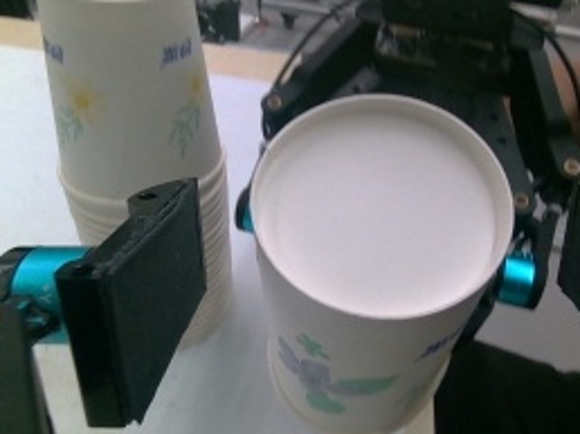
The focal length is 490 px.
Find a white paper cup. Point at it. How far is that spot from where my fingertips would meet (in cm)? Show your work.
Where the fingertips would meet: pixel (381, 234), depth: about 11.4 cm
White paper cup: pixel (136, 127), depth: about 18.5 cm
Ahead = object depth - fingertip depth = 18.5 - 11.4 = 7.1 cm
Right of the fingertips: about -8.7 cm
Down from the fingertips: about -3.6 cm
Total distance = sqrt(ahead^2 + right^2 + down^2) = sqrt(7.1^2 + (-8.7)^2 + (-3.6)^2) = 11.8 cm
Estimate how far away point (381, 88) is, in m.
0.180
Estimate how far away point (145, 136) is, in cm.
18.8
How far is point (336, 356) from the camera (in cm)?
12.1
